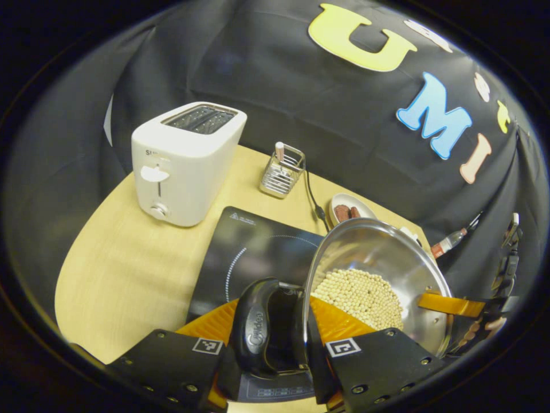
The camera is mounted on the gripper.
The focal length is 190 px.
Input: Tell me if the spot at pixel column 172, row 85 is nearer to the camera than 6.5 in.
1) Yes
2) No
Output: 2
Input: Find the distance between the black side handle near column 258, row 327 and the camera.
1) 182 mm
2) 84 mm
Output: 2
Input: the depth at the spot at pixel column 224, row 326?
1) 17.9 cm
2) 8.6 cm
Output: 2
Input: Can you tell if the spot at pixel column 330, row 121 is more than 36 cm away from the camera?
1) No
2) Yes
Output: 2
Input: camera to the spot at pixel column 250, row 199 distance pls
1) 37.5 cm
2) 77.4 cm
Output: 1
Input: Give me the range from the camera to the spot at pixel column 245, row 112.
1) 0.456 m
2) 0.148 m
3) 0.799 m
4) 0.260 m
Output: 1
